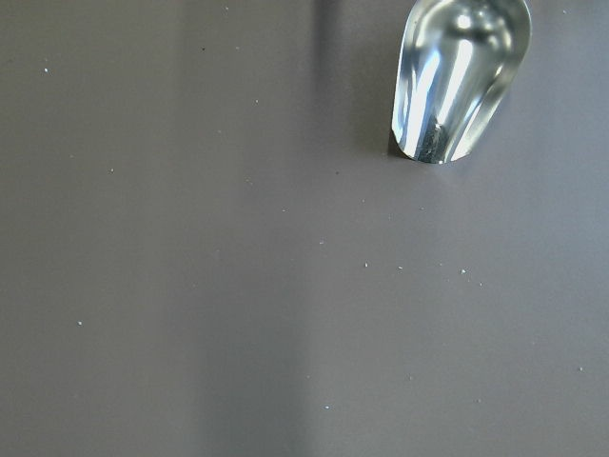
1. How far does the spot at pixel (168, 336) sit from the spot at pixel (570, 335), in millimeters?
about 341 millimeters
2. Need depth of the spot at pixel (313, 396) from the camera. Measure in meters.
about 0.373 meters
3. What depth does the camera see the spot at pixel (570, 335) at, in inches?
about 14.4 inches
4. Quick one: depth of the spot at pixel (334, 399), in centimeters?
about 37.1 centimeters
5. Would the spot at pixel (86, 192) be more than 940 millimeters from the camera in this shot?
no
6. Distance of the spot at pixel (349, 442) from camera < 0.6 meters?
yes
